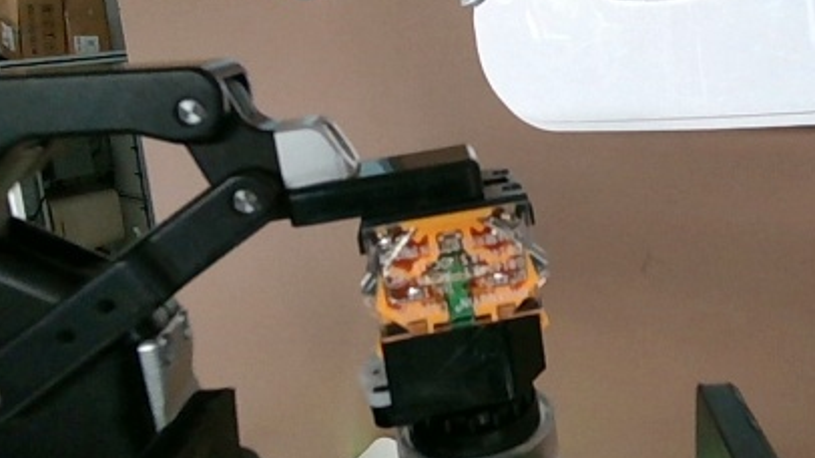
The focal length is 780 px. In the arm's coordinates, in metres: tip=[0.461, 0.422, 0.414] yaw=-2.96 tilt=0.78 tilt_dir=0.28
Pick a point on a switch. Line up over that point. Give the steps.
Switch: pixel (456, 292)
Where the gripper would land: (467, 400)
Offset right in the picture ≈ 0.005 m
Offset up in the picture ≈ 0.028 m
Picture right, in the arm's axes = (cos(yaw), sin(yaw)) = (cos(-2.96), sin(-2.96)) = (-0.984, -0.181)
Picture up, in the arm's axes = (-sin(yaw), cos(yaw)) = (0.181, -0.984)
Move = offset right · picture right + offset up · picture up = 0.005 · (-0.984, -0.181) + 0.028 · (0.181, -0.984) = (0.000, -0.028) m
Target = tip + move = (0.461, 0.422) + (0.000, -0.028) = (0.461, 0.394) m
Distance to move = √(0.000² + (-0.028)²) = 0.028 m
Lined up to begin with (within 0.02 m)? 0.028 ≥ 0.02, so no
